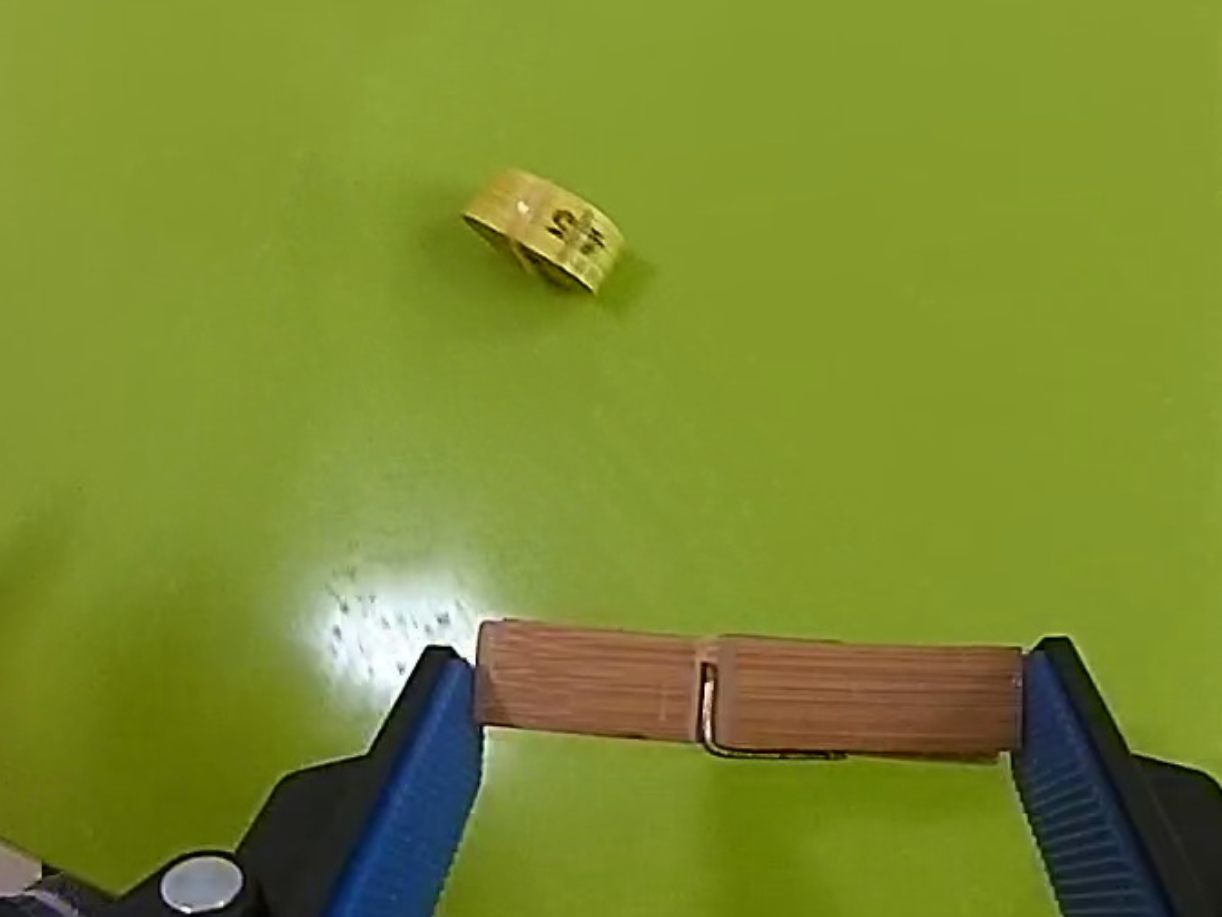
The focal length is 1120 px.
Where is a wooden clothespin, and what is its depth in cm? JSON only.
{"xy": [750, 698], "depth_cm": 11.8}
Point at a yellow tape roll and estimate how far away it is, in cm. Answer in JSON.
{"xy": [551, 235], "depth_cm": 19.3}
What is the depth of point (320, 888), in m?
0.078
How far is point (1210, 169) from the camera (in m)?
0.209
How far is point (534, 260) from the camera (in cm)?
20.0
